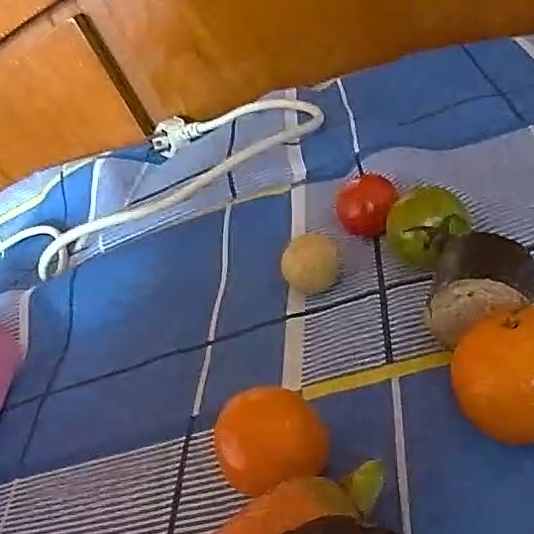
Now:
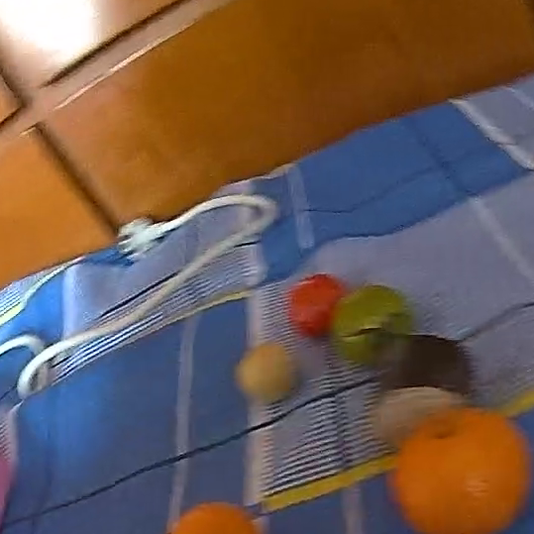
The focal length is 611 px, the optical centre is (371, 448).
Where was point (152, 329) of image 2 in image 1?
[185, 219]
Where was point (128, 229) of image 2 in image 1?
[163, 127]
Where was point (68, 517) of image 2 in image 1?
[80, 399]
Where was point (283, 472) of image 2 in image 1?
[326, 362]
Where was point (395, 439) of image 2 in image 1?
[453, 332]
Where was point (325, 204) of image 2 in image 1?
[378, 115]
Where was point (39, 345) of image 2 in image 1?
[60, 231]
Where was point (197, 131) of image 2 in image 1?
[247, 36]
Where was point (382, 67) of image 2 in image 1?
out of view
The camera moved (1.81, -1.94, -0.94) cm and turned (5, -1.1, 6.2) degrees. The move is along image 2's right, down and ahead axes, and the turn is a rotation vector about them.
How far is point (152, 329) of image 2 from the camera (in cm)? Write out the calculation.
In image 1: (185, 219)
Lens distortion: too large to triangulate
Depth by eye ≈ 33.8 cm
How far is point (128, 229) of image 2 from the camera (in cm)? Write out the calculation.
In image 1: (163, 127)
Lens distortion: too large to triangulate
Depth by eye ≈ 44.4 cm
